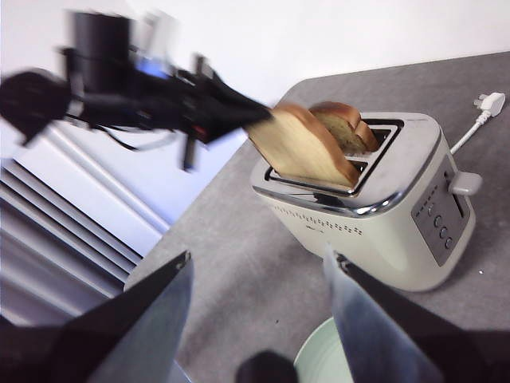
If the bread at (353, 135) were nudged slightly to the left from the camera's view, would the bread at (353, 135) and the grey lever at (464, 183) end up closer together or further apart? Format: JSON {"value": "further apart"}
From the camera's viewpoint, should the grey lever at (464, 183) be moved left or right to close the sideways gap to the bread at (353, 135)? Format: JSON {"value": "left"}
Ranking the objects by how close they appear to the image's bottom edge, closest first, does the toaster at (402, 223) rank above the bread at (353, 135)? Format: JSON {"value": "yes"}
